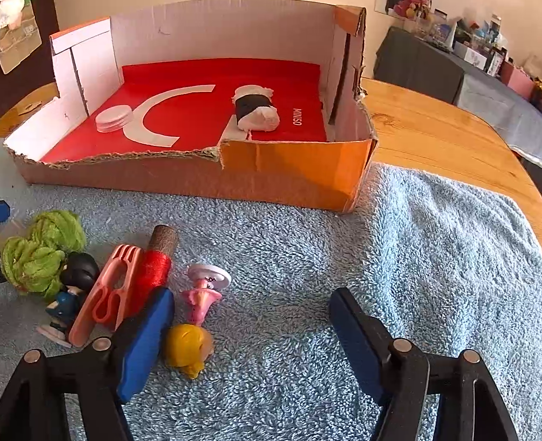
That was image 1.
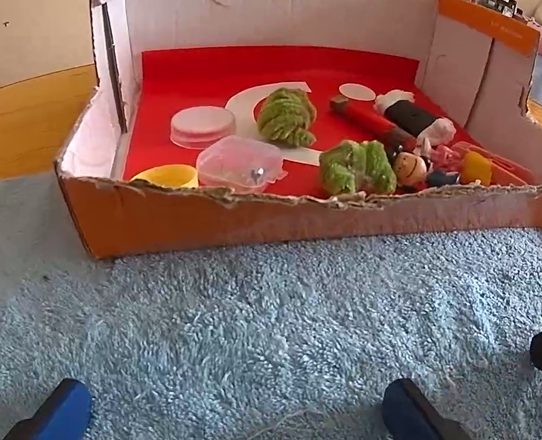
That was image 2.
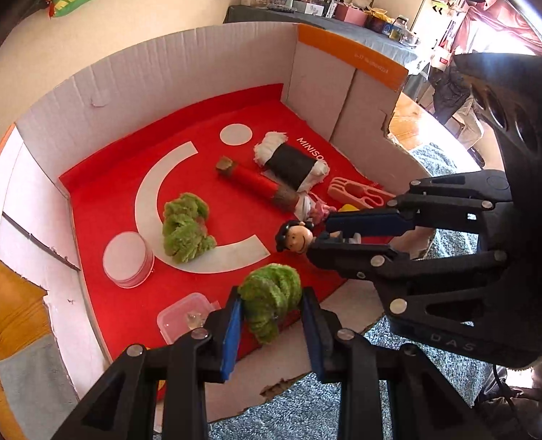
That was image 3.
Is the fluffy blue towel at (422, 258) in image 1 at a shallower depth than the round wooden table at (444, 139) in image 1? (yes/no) Yes.
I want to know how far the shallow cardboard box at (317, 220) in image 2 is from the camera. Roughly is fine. As far as I can tell, the shallow cardboard box at (317, 220) in image 2 is 13 cm from the camera.
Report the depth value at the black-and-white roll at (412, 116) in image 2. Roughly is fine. The camera sees the black-and-white roll at (412, 116) in image 2 at a depth of 23 cm.
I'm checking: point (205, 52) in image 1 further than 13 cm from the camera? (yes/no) Yes.
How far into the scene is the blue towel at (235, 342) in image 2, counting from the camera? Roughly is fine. The blue towel at (235, 342) in image 2 is at a depth of 12 cm.
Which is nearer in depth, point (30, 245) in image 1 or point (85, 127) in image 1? Between point (85, 127) in image 1 and point (30, 245) in image 1, the nearer to the camera turns out to be point (30, 245) in image 1.
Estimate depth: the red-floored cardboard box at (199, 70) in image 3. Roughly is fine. Looking through the camera, the red-floored cardboard box at (199, 70) in image 3 is about 15 cm away.
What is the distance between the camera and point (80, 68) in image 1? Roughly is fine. The depth at point (80, 68) in image 1 is 20 cm.
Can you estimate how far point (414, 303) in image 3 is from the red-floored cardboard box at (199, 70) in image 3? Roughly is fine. The distance separating the red-floored cardboard box at (199, 70) in image 3 and point (414, 303) in image 3 is roughly 22 cm.
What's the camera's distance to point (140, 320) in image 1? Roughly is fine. From the lens, point (140, 320) in image 1 is about 8 cm away.
